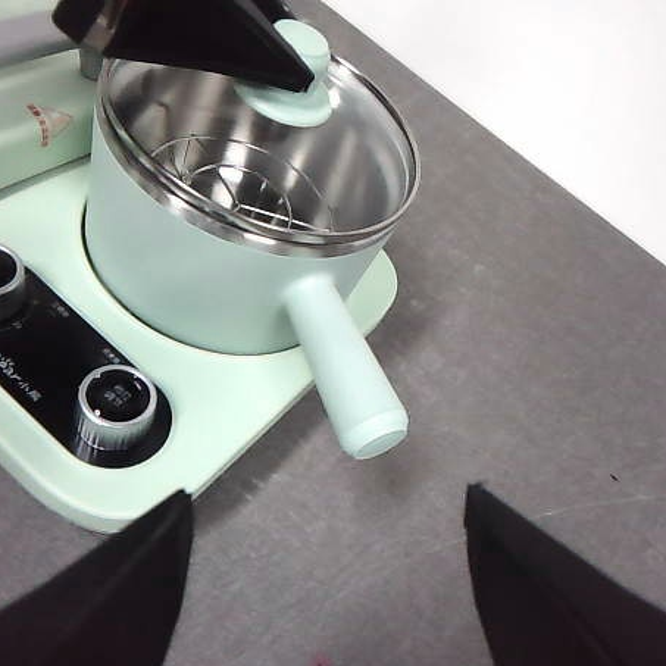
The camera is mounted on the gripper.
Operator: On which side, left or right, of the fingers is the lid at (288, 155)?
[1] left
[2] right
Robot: 1
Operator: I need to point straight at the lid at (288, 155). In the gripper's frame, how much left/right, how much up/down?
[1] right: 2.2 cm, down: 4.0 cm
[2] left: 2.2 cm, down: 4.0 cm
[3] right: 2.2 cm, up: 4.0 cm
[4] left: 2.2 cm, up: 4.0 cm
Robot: 4
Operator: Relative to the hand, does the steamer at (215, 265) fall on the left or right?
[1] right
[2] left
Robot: 2
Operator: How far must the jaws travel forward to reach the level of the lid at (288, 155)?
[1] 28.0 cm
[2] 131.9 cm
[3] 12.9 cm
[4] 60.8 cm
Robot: 1
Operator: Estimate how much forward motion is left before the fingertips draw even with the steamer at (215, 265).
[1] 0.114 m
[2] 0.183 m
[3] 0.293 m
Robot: 2
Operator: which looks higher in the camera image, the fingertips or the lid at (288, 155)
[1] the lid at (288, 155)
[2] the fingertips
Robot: 1
